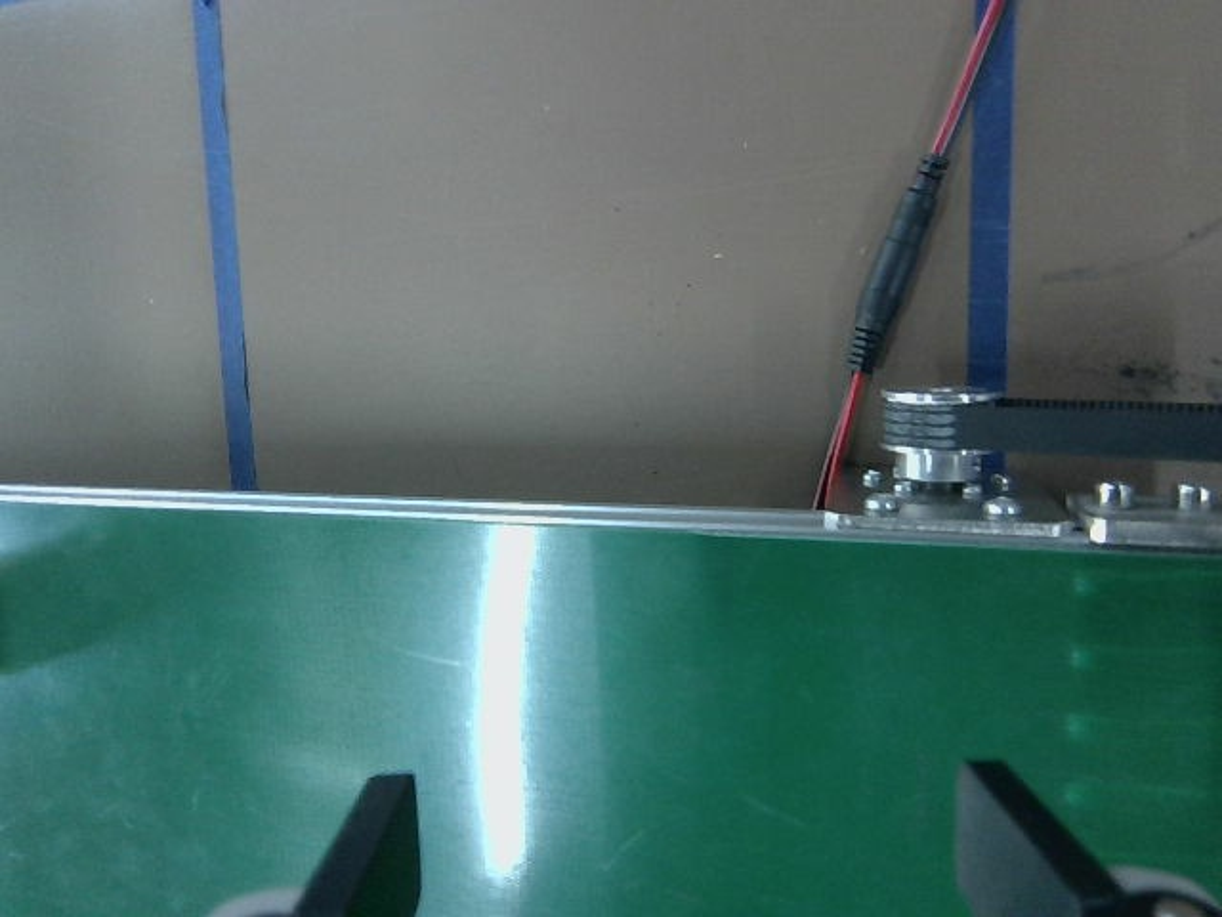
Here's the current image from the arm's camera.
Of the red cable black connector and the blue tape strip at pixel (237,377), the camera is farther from the blue tape strip.
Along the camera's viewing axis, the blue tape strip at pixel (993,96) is 0.233 meters out.
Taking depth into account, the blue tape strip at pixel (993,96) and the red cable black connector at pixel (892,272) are 0.052 meters apart.
